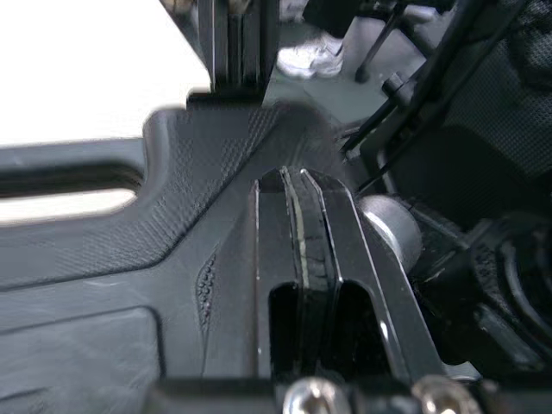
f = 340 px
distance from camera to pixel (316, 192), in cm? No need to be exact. 7 cm
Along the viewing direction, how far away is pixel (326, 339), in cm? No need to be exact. 6 cm
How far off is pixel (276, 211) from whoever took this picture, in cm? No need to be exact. 7 cm
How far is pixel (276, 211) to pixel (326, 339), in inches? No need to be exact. 1 in
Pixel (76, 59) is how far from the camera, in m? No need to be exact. 0.24 m
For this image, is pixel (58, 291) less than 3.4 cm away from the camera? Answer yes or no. no
